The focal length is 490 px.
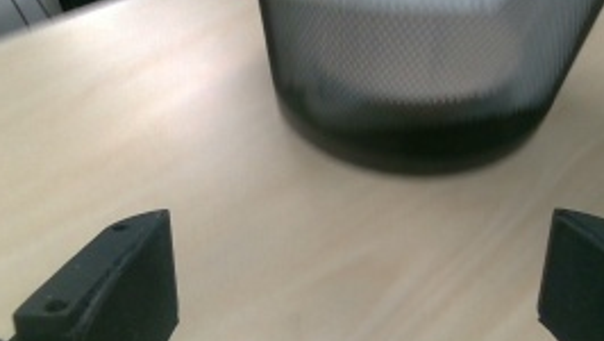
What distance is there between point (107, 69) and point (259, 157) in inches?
6.03

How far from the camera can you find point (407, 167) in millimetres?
286

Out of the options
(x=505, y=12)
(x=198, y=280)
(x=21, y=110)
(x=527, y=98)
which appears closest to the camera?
(x=505, y=12)

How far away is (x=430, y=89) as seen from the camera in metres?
0.252

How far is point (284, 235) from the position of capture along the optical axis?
0.265 meters

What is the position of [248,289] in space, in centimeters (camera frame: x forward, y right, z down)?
(24.2, -2.7, 6.0)

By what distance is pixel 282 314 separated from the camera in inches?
9.14

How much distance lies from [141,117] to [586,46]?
1.102 ft

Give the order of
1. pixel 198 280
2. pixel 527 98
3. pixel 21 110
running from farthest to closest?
pixel 21 110 > pixel 527 98 > pixel 198 280

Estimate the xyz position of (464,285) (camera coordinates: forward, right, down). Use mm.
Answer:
(240, 81, 57)

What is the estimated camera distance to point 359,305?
0.234 m

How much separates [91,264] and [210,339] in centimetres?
16.2

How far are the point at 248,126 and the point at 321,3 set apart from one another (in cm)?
11.3

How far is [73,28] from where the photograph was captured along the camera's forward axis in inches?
16.37

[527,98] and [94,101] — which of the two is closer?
[527,98]

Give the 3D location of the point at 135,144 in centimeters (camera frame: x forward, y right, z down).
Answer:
(31.7, -10.7, -1.6)

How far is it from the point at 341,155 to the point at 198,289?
0.116 meters

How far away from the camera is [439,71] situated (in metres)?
0.243

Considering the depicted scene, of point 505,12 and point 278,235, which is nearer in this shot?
point 505,12

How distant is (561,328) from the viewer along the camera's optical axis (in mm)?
90

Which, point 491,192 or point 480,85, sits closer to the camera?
point 480,85

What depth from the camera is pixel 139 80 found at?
364mm

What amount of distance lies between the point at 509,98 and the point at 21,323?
259 millimetres
